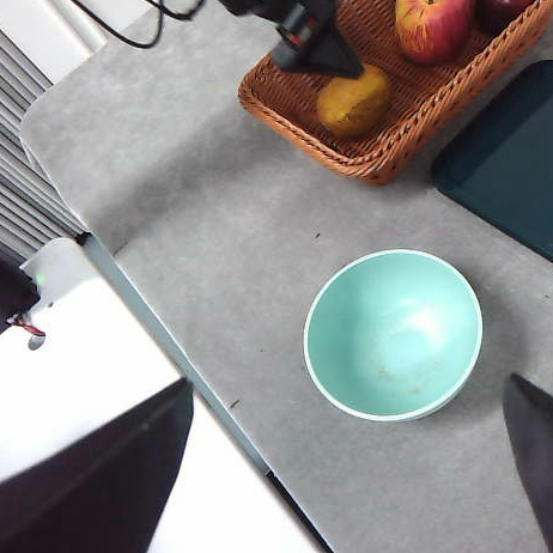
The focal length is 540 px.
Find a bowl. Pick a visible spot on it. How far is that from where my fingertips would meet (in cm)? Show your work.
Where the fingertips would meet: pixel (352, 393), depth ≈ 12.3 cm
Bowl: pixel (393, 334), depth ≈ 41.0 cm
Forward = object depth − fingertip depth = 41.0 − 12.3 = 28.7 cm
Right of the fingertips ≈ 3.3 cm
Down from the fingertips ≈ 2.4 cm
Straight-line distance = √(forward² + right² + down²) = √(28.7² + 3.3² + 2.4²) = 29.0 cm
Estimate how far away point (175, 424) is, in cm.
11.0
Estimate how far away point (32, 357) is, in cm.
50.5
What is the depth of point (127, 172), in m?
0.596
